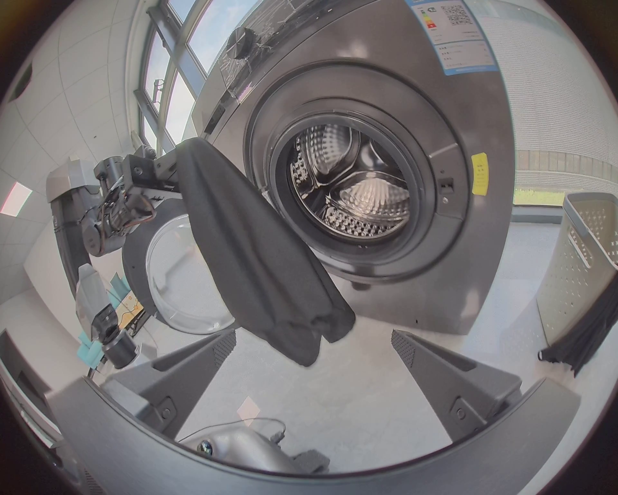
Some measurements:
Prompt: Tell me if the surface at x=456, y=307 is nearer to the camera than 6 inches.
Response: nope

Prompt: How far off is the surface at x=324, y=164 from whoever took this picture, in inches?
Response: 23.5 inches

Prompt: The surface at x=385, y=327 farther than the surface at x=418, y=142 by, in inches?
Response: 13.7 inches

